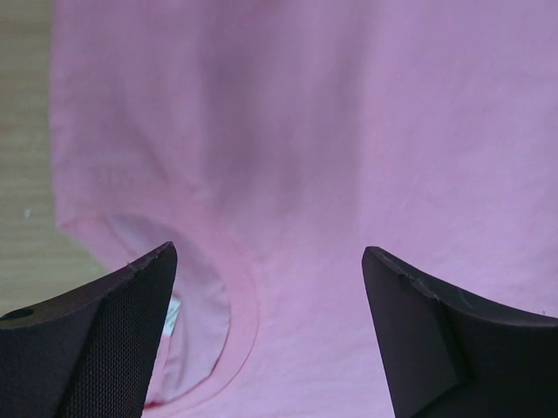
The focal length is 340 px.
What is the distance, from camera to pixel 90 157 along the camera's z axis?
6.98 inches

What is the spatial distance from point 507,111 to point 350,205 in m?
0.103

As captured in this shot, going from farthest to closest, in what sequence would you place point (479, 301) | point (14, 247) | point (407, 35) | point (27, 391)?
point (14, 247) > point (407, 35) > point (479, 301) > point (27, 391)

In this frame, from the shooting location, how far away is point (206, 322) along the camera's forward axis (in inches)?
8.86

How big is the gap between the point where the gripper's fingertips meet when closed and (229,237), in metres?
0.060

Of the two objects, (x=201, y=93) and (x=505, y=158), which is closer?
(x=201, y=93)

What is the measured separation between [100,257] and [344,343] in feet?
0.565

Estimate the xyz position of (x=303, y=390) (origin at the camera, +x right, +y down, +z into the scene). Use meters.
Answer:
(0.018, 0.137, 0.259)

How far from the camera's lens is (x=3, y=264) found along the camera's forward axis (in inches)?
7.65

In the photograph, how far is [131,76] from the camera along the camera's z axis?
16.5 centimetres

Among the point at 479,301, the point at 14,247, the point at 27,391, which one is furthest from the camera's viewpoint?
the point at 14,247

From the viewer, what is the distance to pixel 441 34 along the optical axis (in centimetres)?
17.3

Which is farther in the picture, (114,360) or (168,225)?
(168,225)

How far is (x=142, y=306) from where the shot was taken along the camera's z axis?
0.110m

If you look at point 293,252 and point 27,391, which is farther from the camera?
point 293,252

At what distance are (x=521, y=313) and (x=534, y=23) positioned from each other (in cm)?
17.3

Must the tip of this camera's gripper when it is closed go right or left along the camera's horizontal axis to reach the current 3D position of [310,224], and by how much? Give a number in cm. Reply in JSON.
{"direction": "right", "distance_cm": 2.2}

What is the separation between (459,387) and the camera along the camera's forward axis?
74mm

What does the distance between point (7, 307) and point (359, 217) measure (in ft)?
0.723

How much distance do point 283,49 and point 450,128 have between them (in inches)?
4.05

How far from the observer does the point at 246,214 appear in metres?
0.199

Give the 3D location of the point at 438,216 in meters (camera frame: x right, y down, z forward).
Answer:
(0.099, 0.003, 0.213)

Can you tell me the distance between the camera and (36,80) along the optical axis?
161 millimetres

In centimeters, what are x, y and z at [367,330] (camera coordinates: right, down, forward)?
(6.2, 8.5, 24.2)

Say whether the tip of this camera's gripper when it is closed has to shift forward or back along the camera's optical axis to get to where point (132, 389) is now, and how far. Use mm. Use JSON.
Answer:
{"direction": "back", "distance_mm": 47}

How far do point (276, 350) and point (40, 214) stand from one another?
0.170 meters

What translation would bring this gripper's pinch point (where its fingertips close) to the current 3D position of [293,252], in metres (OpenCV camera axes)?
(0.012, 0.008, 0.063)
